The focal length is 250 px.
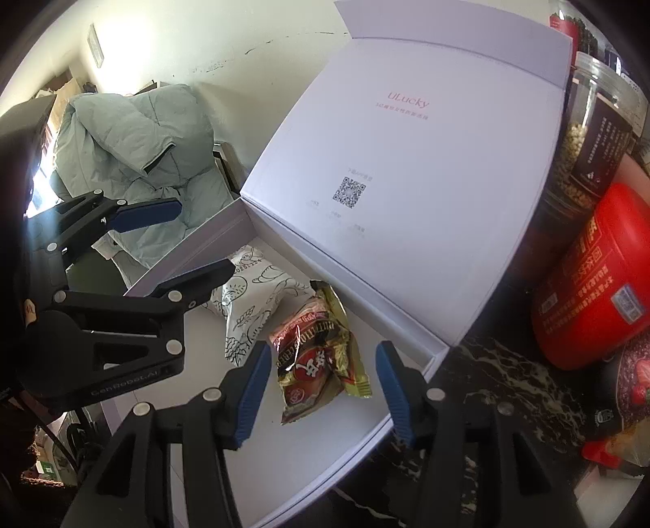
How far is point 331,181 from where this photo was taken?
17.1 cm

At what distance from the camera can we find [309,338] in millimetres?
145

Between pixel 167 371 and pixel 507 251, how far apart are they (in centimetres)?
17.7

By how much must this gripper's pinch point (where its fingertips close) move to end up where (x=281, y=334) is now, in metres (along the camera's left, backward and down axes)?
(0.027, -0.024, -0.003)

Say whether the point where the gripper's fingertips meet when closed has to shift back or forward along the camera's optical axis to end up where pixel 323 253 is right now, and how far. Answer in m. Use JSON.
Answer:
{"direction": "forward", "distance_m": 0.045}

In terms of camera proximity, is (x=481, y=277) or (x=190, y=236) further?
(x=190, y=236)

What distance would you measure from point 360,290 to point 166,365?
0.125 metres

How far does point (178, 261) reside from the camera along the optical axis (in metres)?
0.211

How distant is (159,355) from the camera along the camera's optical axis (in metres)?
0.082

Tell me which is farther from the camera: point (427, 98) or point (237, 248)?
point (237, 248)

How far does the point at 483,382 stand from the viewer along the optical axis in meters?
0.159

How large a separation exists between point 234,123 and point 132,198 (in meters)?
0.343

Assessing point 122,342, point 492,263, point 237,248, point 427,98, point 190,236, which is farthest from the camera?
point 237,248

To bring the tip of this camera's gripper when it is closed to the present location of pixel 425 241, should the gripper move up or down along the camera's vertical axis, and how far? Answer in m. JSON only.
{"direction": "up", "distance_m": 0.060}

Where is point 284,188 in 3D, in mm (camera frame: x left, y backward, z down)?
(31, -194, -76)

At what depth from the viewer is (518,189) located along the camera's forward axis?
0.347 ft

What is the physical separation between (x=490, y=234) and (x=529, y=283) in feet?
0.392

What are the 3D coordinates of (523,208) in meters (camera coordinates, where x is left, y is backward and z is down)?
(-0.115, -0.105, -0.042)

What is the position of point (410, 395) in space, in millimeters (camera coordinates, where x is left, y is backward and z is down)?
(-29, -74, 39)

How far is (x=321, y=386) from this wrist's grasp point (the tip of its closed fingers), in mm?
30

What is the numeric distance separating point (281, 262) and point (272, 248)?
0.022 metres

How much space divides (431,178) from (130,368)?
0.601 ft

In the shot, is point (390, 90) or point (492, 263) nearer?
point (492, 263)

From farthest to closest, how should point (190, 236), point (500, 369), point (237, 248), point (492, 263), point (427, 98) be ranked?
1. point (237, 248)
2. point (190, 236)
3. point (500, 369)
4. point (427, 98)
5. point (492, 263)

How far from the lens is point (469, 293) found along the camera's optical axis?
122 millimetres

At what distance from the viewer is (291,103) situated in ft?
1.343

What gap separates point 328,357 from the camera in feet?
0.464
